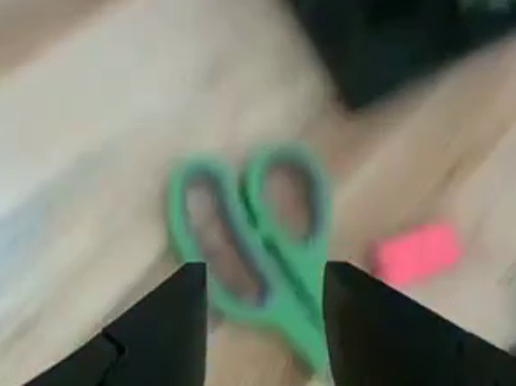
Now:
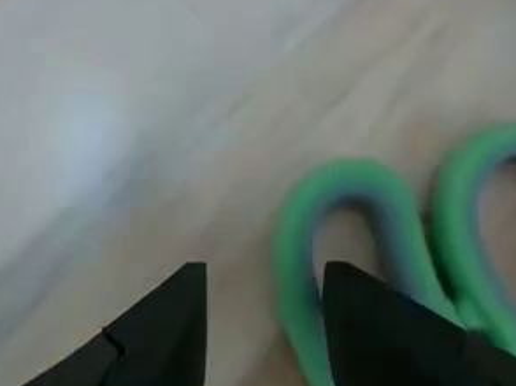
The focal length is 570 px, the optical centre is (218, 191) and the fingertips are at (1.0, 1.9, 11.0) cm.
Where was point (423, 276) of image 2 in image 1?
[244, 218]
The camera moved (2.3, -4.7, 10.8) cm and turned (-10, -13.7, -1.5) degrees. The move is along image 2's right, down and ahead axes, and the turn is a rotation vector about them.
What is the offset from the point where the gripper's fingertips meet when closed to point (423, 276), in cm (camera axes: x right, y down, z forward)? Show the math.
Same point in image 1: (244, 218)
Lens distortion: small
Corrected for the turn = (244, 218) rotated by (10, 13.7, 1.5) degrees = (386, 119)
Parallax in y = 119 - 276 = -157 px
Pixels from centre = 119 - 191 = -72 px
Depth = (focal length * move down - pixels from centre * move ahead) / parallax = (570 * (-4.7) - (-72) * 10.8) / (-157) = (-2679 - (-777.6)) / (-157) = -1901.4 / (-157) = 12.1 cm
Right of the camera = (x - centre x) * depth / focal length = (423 - 218) * 12.1 / 570 = 4.4 cm
Down from the camera = (y - centre y) * depth / focal length = (276 - 191) * 12.1 / 570 = 1.8 cm
Offset = (right, down, depth) - fingertips = (4.4, 1.8, 12.1) - (1.0, 1.9, 11.0) = (3.4, -0.1, 1.1) cm
Between the fingers? maybe
